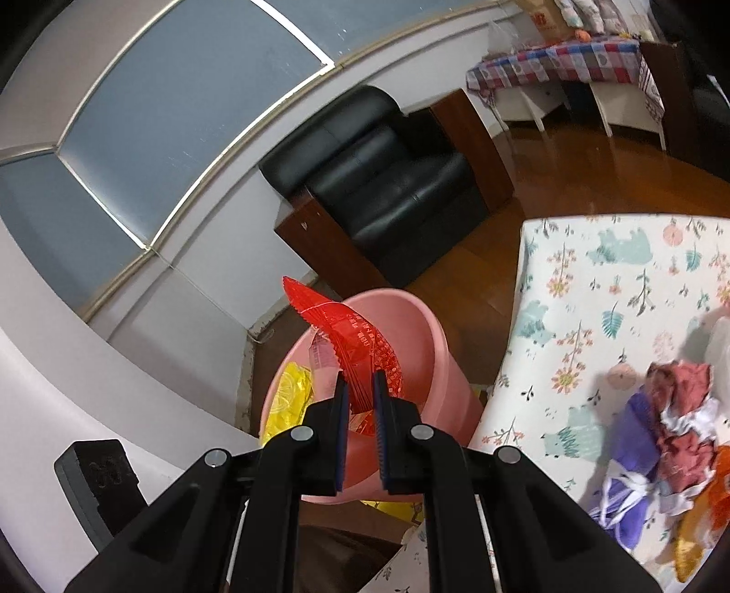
- depth to the spot at column 332, row 429: 84mm
- camera depth of the spot at column 359, row 106: 1178mm
- the spot at column 230, row 227 distance from viewpoint: 1492mm
- nearer the camera, the spot at column 555, row 365 or the spot at column 124, row 251: the spot at column 555, row 365
